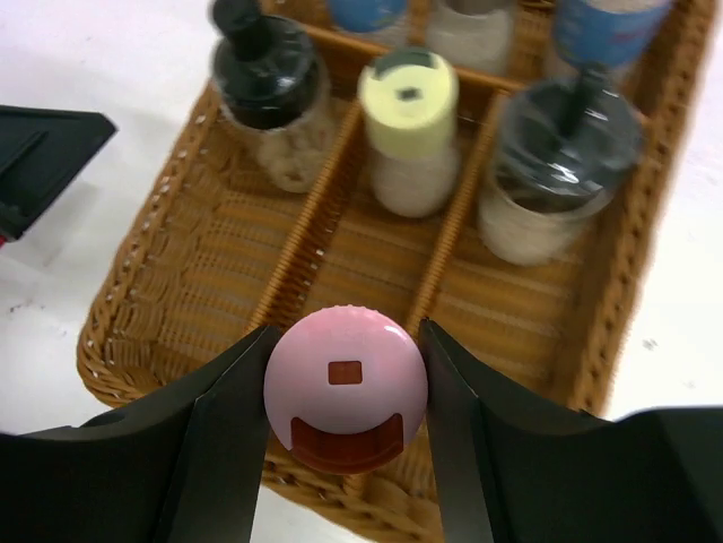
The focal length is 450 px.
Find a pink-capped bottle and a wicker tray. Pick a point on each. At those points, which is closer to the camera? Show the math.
Pink-capped bottle: at (345, 385), depth ≈ 11.8 cm
Wicker tray: at (224, 255), depth ≈ 32.8 cm
Compare the depths: 11.8 < 32.8
Closer to the camera: pink-capped bottle
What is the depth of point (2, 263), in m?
0.363
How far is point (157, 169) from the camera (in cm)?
36.4
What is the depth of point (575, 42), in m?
0.266
